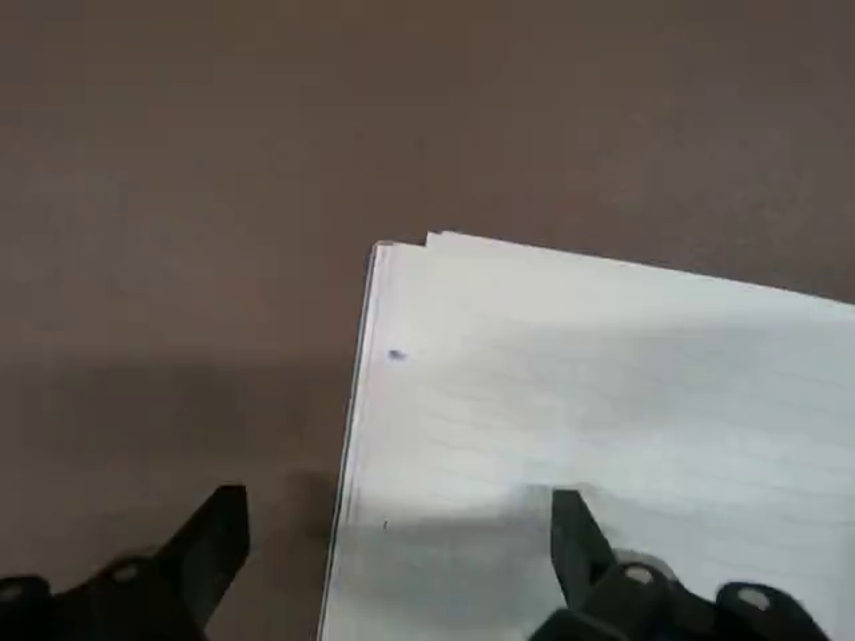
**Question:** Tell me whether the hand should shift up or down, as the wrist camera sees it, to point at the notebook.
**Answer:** up

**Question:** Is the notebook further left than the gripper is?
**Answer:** no

